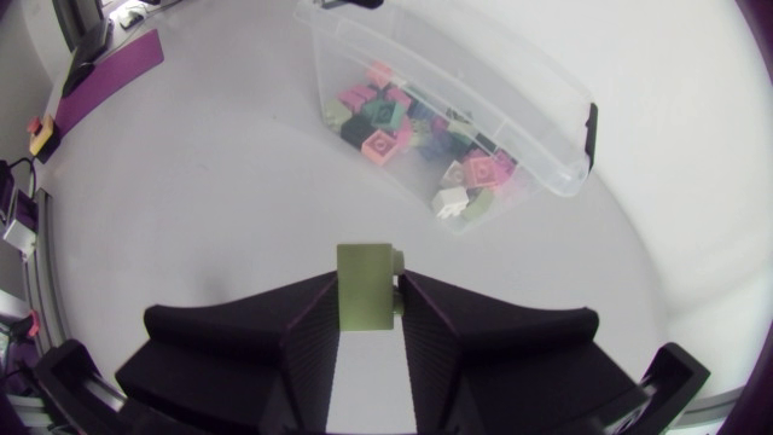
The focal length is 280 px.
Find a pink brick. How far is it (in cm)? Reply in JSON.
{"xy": [379, 145], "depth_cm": 29.7}
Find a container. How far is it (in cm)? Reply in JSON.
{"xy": [452, 103], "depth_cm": 16.4}
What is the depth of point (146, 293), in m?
0.215
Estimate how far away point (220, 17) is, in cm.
47.7
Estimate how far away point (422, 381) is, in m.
0.065
